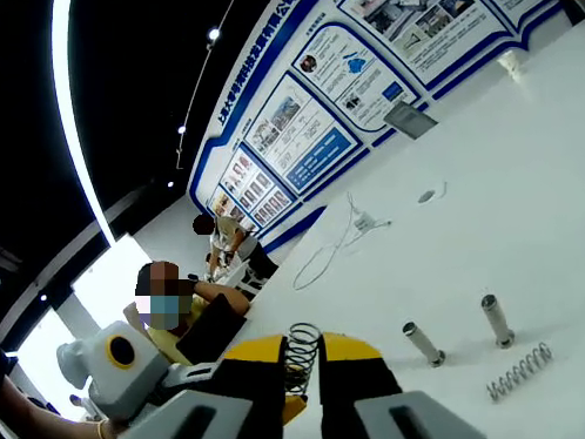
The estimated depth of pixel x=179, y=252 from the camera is 15 feet.
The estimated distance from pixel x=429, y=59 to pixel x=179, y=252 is 16 feet.
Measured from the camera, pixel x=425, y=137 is 3 feet away.
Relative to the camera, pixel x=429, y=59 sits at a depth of 5 feet.
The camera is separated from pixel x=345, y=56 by 6 feet.
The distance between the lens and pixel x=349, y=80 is 6 feet.
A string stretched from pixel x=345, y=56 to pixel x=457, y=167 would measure 6 feet.
